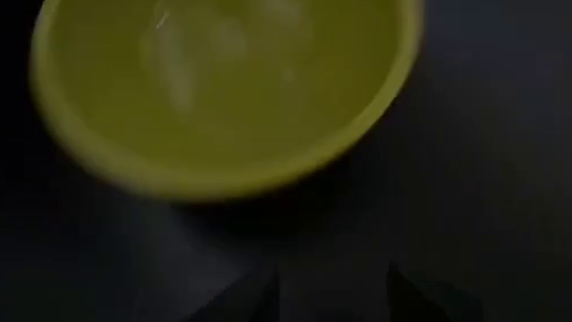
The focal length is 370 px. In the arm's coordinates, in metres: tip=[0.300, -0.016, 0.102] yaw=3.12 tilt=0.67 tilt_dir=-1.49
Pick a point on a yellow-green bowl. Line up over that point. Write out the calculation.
Yellow-green bowl: at (210, 93)
Where the gripper would land: (334, 293)
Error right in the picture ≈ -0.075 m
Error up in the picture ≈ 0.121 m
Picture right, in the arm's axes = (cos(yaw), sin(yaw)) = (cos(3.12), sin(3.12)) = (-1.000, 0.022)
Picture up, in the arm's axes = (-sin(yaw), cos(yaw)) = (-0.022, -1.000)
Move = error right * picture right + error up * picture up = -0.075 * (-1.000, 0.022) + 0.121 * (-0.022, -1.000) = (0.072, -0.123) m
Goal = tip + move = (0.300, -0.016) + (0.072, -0.123) = (0.372, -0.139) m
Distance to move = sqrt(0.072^2 + (-0.123)^2) = 0.143 m
Lined up already (within 0.02 m)? 0.143 >= 0.02, so no
